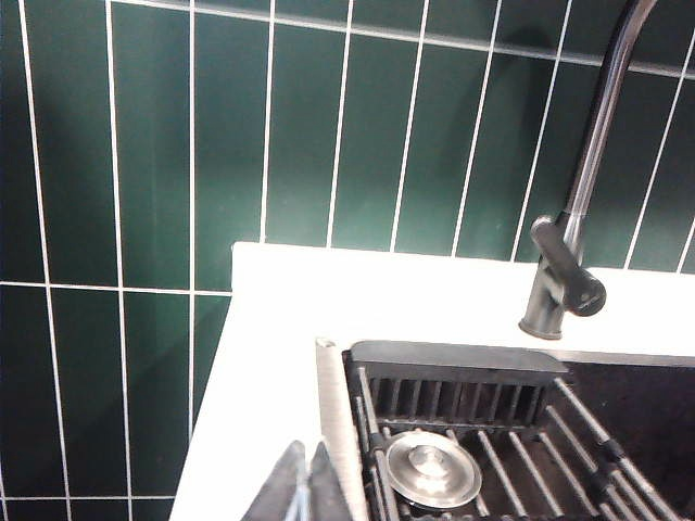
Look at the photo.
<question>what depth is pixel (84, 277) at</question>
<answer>Looks like 55.5 centimetres.</answer>
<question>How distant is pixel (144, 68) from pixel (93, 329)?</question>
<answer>About 29.9 centimetres, straight-line.</answer>
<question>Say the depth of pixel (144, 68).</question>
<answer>The depth is 49.4 centimetres.</answer>
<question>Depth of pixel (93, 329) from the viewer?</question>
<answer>It's 57.7 centimetres away.</answer>
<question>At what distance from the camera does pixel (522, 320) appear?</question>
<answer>Approximately 57.3 centimetres.</answer>
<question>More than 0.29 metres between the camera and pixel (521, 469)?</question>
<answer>Yes.</answer>
